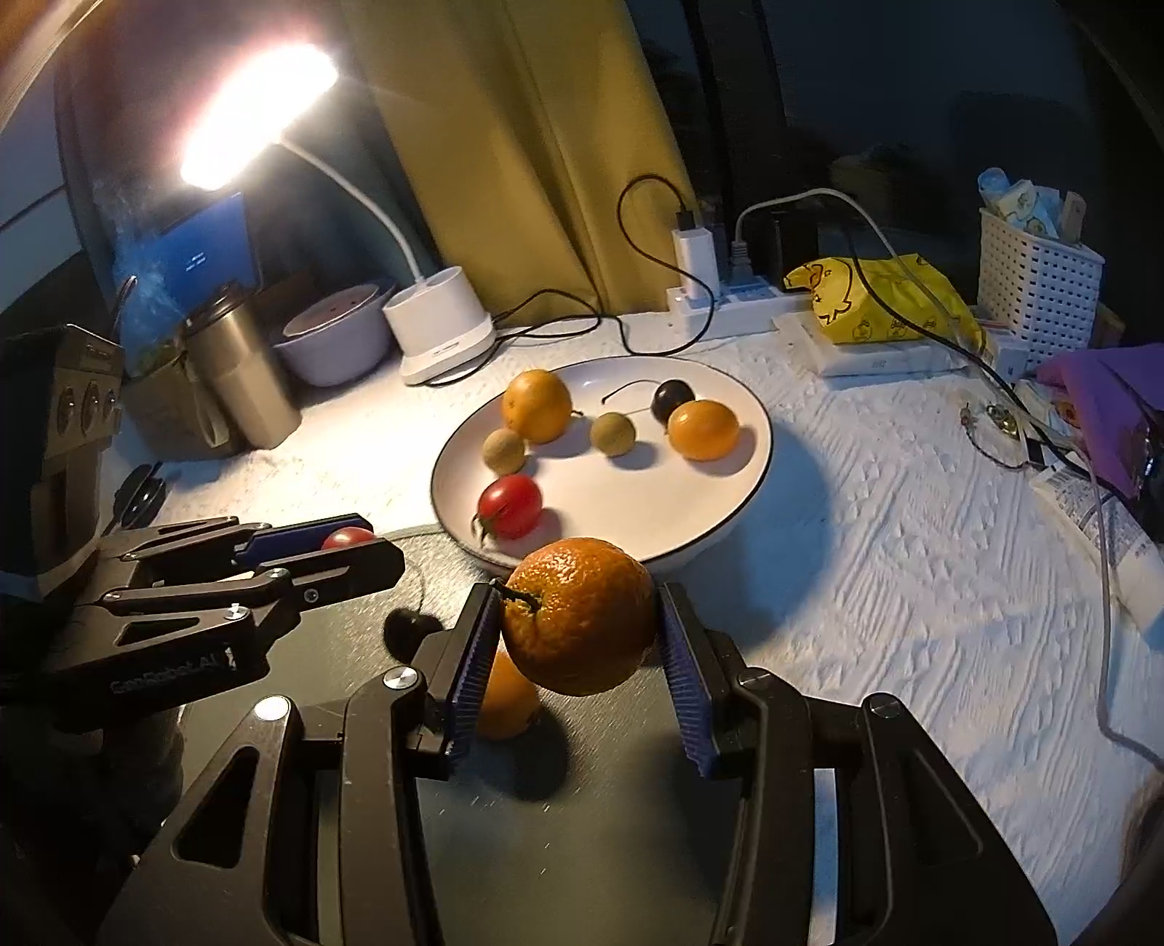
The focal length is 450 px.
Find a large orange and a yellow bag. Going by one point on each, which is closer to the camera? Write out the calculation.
Large orange: pixel (588, 635), depth ≈ 10.2 cm
Yellow bag: pixel (846, 310), depth ≈ 24.8 cm
Comparison: 10.2 < 24.8
Closer: large orange
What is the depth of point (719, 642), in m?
0.089
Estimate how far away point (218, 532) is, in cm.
13.9
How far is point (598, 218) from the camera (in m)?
0.356
